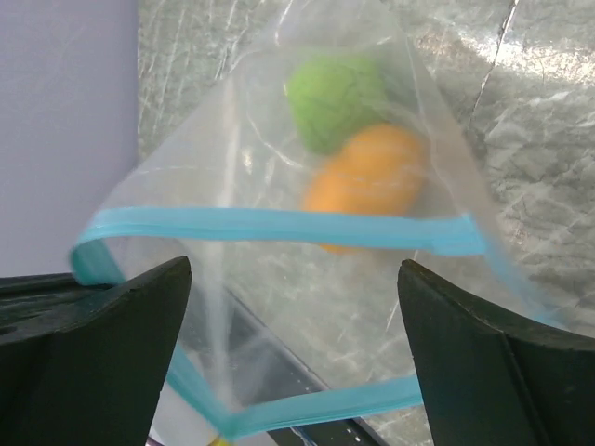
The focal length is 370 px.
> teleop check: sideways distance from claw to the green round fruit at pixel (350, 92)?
right by 1.4 inches
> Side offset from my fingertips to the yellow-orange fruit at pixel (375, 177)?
right by 2.0 inches
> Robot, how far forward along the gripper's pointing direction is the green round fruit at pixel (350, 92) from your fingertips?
6.2 inches
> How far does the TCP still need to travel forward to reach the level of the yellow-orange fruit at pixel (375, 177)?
3.8 inches
